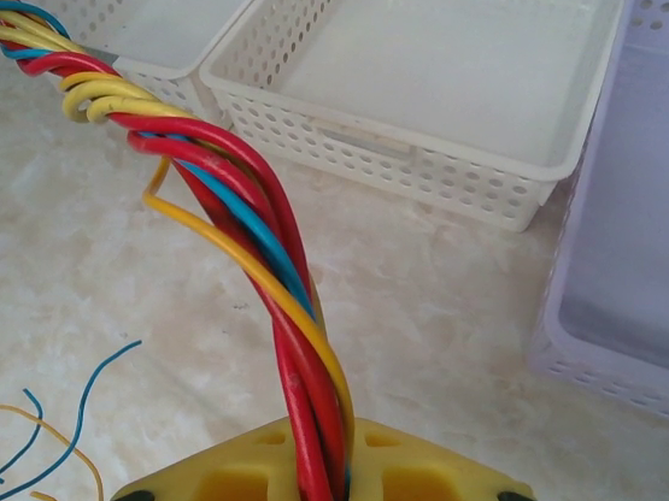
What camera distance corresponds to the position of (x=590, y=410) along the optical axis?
0.910 feet

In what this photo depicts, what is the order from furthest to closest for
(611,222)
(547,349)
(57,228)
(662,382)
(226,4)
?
(226,4)
(57,228)
(611,222)
(547,349)
(662,382)

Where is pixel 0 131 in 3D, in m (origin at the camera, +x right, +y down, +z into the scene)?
(-0.318, -0.113, 0.443)

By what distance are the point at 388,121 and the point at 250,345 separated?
216 millimetres

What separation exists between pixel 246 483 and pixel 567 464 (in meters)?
0.256

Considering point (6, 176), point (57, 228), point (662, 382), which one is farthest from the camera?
point (6, 176)

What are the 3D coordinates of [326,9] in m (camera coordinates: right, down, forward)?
(-0.008, -0.232, 0.458)

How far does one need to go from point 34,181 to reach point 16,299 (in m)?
0.115

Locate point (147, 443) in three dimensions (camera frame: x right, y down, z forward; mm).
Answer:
(-117, 121, 290)

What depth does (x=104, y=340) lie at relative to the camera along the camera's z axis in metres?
0.327

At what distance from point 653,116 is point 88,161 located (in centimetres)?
46.8

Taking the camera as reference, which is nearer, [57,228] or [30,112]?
[57,228]

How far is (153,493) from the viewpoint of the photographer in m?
0.063

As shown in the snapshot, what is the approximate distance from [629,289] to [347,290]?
18.4cm

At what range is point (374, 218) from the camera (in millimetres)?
356

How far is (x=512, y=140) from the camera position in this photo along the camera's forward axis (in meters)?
0.375

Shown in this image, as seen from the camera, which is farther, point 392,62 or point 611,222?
point 392,62

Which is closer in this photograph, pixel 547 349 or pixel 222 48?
pixel 547 349

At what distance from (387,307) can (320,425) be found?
0.261m

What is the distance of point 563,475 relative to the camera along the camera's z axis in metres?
0.262

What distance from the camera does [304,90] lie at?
0.423 m

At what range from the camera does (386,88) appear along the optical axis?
1.366ft

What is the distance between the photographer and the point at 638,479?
257mm
